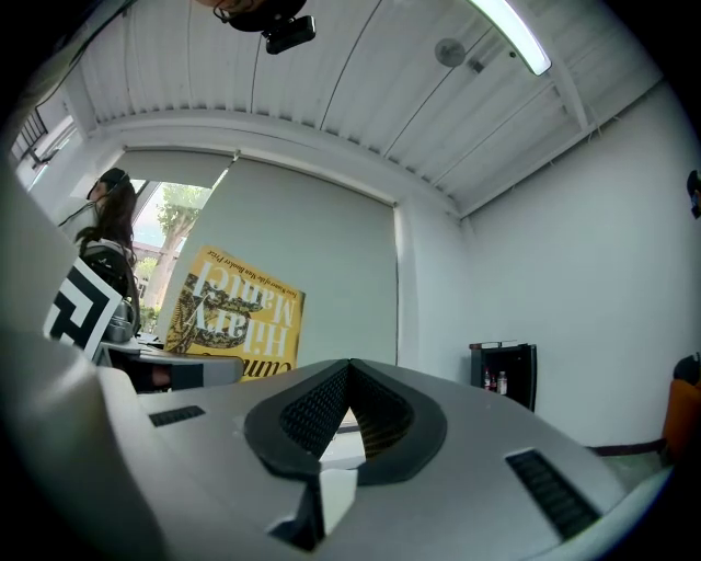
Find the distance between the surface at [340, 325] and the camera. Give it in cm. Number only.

118

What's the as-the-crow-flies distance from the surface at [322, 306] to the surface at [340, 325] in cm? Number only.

19

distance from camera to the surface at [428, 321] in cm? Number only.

121

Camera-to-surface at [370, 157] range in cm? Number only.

147

